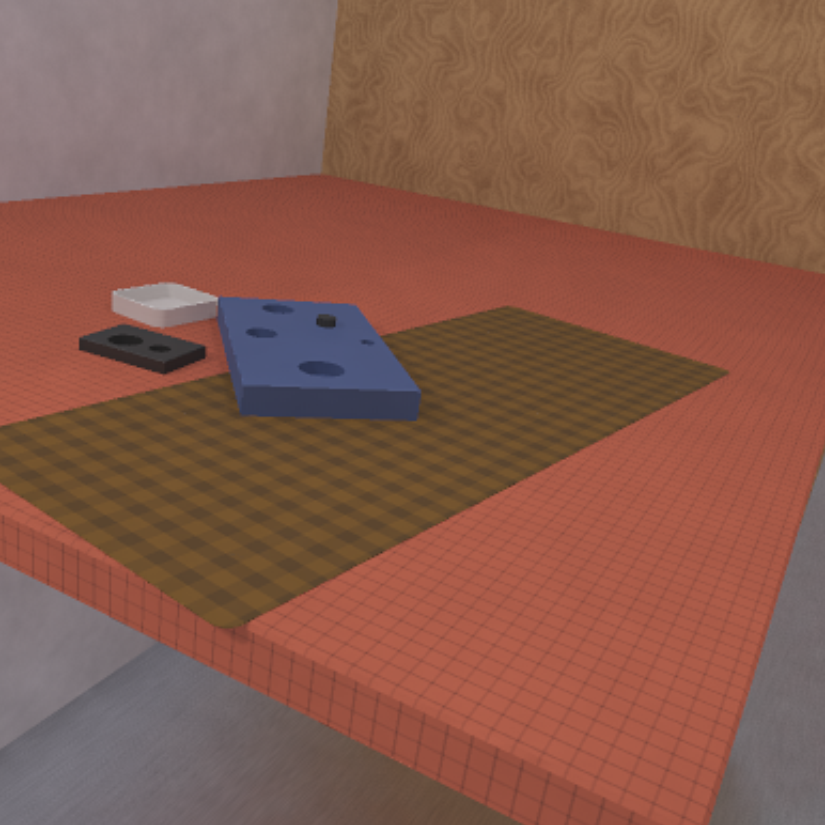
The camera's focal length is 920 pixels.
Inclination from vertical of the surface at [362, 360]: 90 degrees
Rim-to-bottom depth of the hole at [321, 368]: 0.3 inches
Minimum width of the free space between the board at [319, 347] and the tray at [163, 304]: 0.3 inches
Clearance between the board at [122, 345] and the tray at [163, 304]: 1.3 inches
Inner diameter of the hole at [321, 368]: 1.2 inches
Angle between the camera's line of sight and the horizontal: 21 degrees
